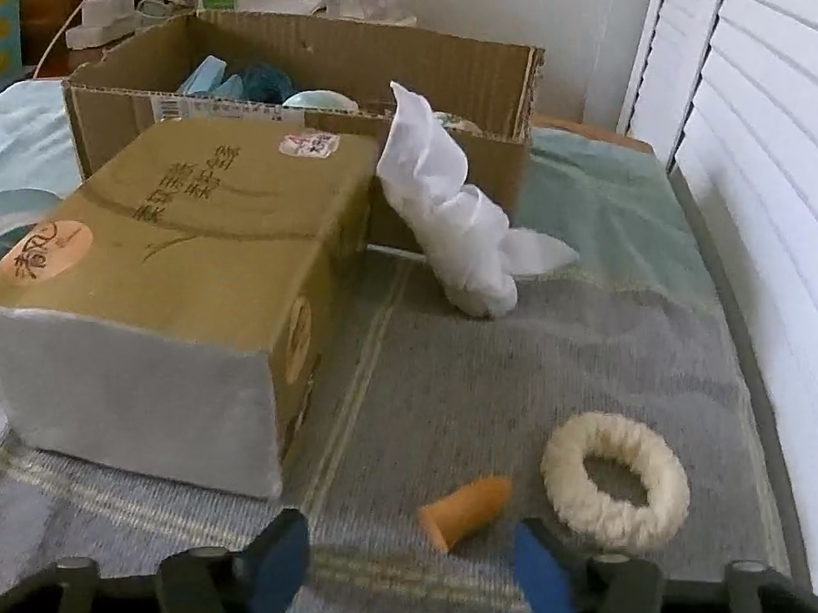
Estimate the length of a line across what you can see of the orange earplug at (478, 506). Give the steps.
Actual size: about 2.7 cm
Opposite edges: (424, 535), (512, 488)
Apparent size = sqrt((512 - 424)^2 + (535 - 488)^2) = 100 px
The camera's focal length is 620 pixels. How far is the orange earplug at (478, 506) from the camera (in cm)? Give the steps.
Depth = focal length * actual size / apparent size = 620 * 2.7 / 100 = 16.7 cm
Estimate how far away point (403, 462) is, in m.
0.187
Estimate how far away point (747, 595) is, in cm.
7.6
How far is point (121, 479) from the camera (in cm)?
17.2
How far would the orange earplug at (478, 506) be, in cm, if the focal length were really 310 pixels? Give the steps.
Depth = focal length * actual size / apparent size = 310 * 2.7 / 100 = 8.4 cm
